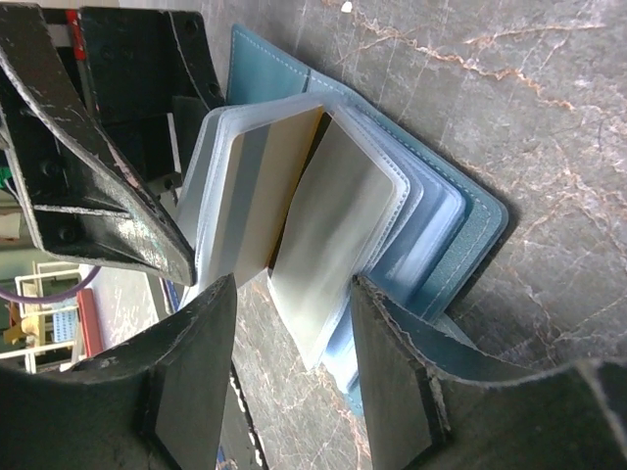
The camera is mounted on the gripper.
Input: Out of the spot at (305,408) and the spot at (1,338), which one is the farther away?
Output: The spot at (1,338)
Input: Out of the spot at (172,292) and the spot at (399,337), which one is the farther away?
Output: The spot at (172,292)
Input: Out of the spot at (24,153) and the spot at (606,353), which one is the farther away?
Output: The spot at (24,153)
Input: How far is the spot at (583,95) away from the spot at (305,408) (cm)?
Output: 17.5 cm
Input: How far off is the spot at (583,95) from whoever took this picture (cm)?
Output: 10.3 cm
